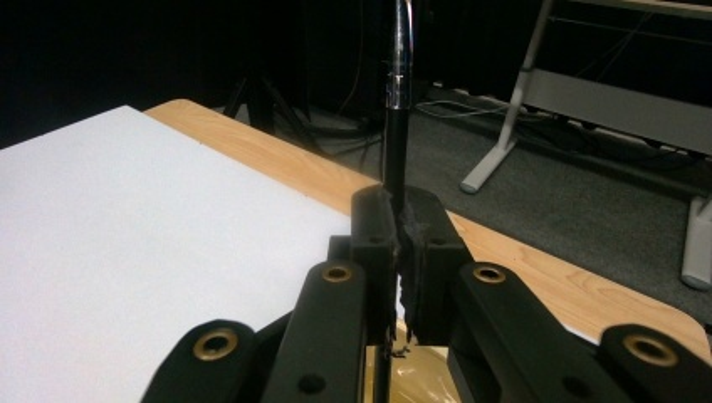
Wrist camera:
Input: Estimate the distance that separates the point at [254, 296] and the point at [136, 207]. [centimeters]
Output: ~19.6 cm
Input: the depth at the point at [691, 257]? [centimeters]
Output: ~120.0 cm
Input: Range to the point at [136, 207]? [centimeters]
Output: ~41.2 cm
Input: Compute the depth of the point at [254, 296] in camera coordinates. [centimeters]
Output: ~32.7 cm
